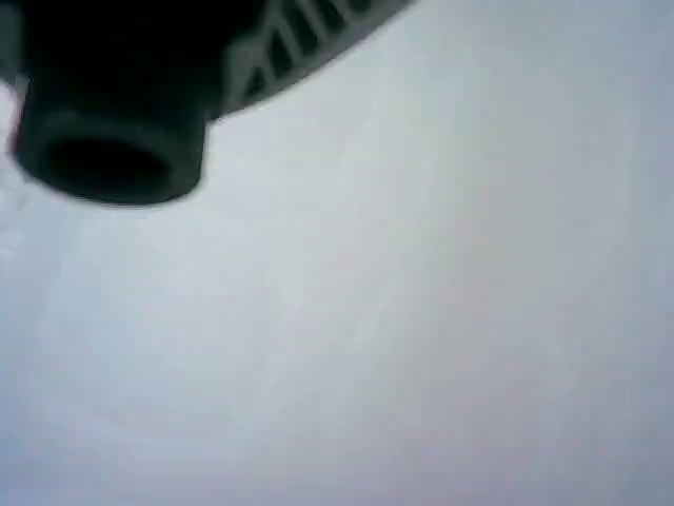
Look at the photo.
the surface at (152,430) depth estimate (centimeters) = 28.0
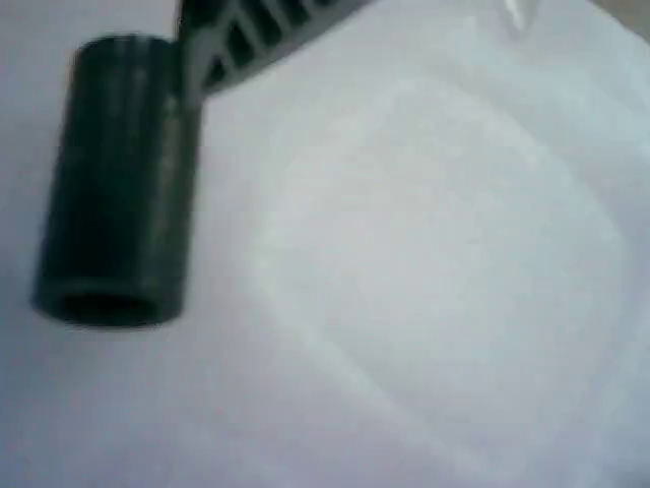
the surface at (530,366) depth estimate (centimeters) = 18.2
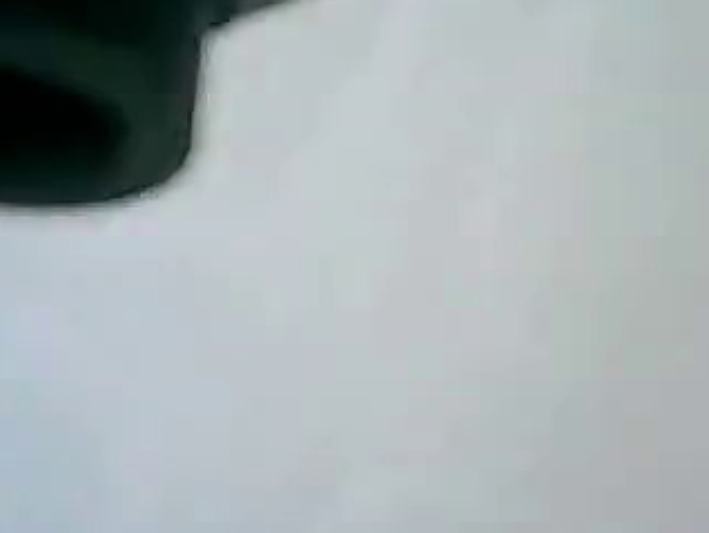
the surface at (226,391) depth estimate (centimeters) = 26.4
